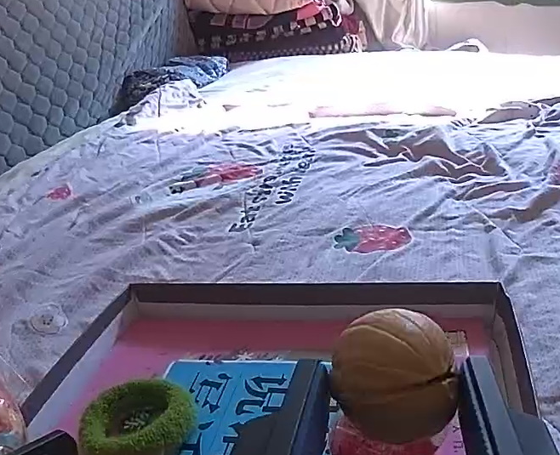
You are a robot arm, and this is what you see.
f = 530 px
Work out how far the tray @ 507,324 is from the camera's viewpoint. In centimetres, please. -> Its depth is about 31.9 cm.
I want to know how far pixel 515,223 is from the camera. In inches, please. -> 19.6 in or so.
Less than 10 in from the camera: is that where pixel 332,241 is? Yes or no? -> no
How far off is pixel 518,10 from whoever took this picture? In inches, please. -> Roughly 96.5 in.
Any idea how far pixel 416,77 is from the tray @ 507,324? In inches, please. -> They're about 36.8 in apart.
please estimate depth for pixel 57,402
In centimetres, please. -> 32.5 cm or so.
